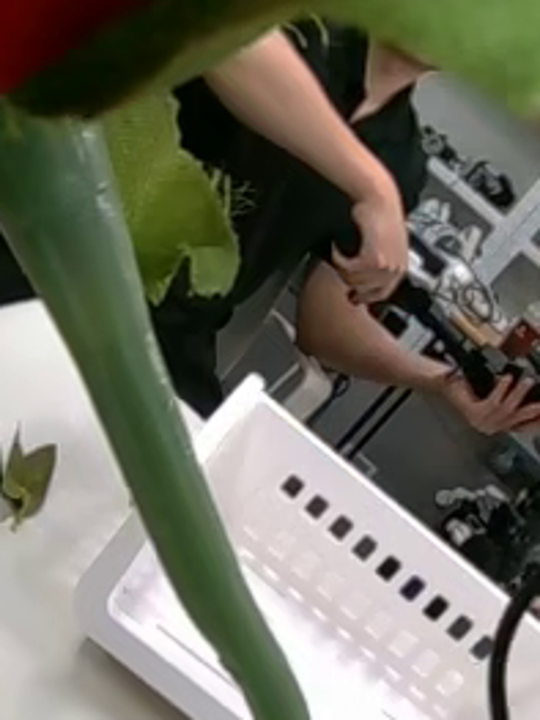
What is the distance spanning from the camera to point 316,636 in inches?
31.79

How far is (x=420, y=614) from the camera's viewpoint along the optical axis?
84.6cm

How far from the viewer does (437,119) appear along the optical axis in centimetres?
572.4

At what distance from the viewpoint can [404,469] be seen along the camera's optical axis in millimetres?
3698

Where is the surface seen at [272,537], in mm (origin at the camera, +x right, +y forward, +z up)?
(2, 850, -142)

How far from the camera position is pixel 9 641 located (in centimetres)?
59.1

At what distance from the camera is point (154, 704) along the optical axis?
0.631 meters

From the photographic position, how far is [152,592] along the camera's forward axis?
27.96 inches

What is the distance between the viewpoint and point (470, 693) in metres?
0.847

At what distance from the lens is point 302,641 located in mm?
787

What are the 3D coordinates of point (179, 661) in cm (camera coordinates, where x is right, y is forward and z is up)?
(-5.1, 60.5, -17.2)

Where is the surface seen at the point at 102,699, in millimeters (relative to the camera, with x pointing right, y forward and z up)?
(-95, 604, -193)
